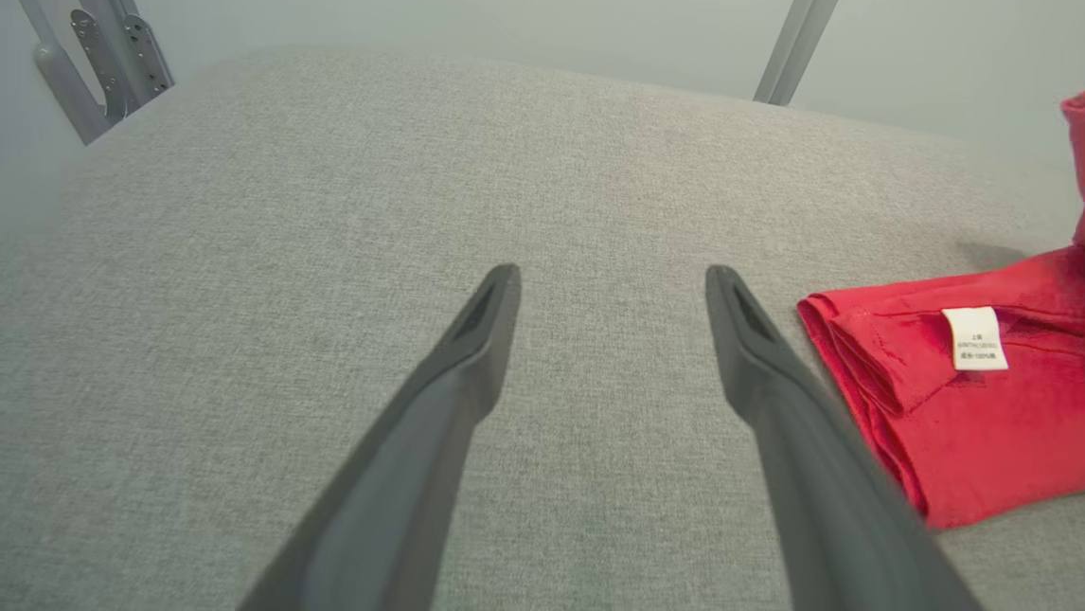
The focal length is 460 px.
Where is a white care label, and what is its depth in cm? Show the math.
Pixel: (974, 338)
Opposite edges: (968, 308), (982, 371)
Span in pixels = √((982 − 968)² + (371 − 308)²) = 65 px
Physical span ≈ 3.0 cm
Distance = focal length × physical span / span in pixels = 460 × 3.0 / 65 = 21.2 cm
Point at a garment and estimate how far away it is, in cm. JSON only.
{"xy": [1016, 422], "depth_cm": 20.9}
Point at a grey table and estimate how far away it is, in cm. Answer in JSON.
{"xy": [372, 193], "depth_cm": 25.7}
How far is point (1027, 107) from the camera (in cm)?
80.3
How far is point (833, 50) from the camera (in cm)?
73.6
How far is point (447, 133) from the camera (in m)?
0.311
